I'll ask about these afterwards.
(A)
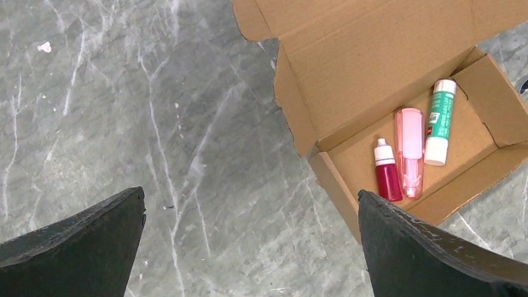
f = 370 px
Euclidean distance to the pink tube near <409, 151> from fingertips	9.4 inches
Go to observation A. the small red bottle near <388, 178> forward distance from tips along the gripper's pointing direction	4.5 inches
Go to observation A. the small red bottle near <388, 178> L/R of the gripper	right
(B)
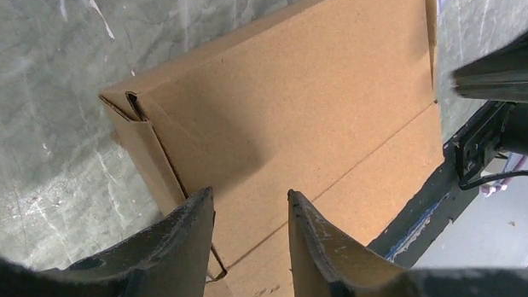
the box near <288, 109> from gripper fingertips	1.7 inches
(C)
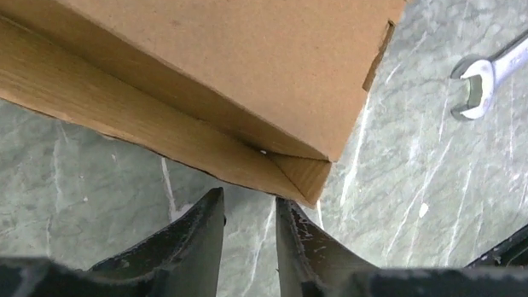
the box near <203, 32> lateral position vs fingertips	0.5 inches left
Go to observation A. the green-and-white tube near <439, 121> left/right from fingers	6.7 inches right
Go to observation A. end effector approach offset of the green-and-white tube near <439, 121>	6.4 inches
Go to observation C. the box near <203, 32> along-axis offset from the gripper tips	0.5 inches
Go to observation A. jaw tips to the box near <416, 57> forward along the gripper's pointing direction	6.9 inches
